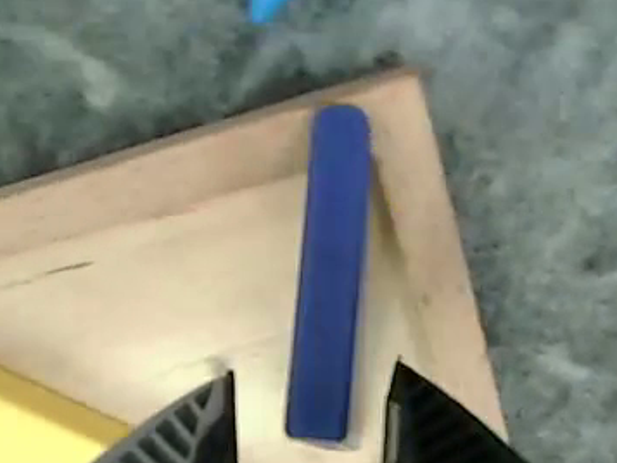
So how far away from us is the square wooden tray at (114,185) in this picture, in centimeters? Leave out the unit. 13.0
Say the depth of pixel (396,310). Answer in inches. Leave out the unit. 5.5
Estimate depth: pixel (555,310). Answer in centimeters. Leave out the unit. 13.7
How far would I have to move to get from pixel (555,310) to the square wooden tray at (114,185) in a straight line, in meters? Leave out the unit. 0.078
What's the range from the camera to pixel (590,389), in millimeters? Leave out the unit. 143
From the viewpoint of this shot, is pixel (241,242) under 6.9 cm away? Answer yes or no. No
